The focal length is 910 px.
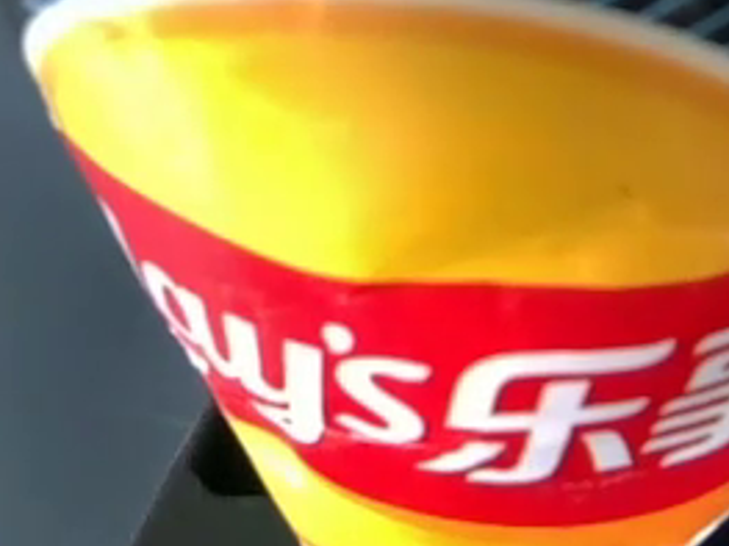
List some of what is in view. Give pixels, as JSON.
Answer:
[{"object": "can", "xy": [492, 278]}]

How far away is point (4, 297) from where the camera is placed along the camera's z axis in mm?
291

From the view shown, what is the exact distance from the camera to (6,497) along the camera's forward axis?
0.815ft

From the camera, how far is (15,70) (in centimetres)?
36.3

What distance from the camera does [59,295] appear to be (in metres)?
0.29
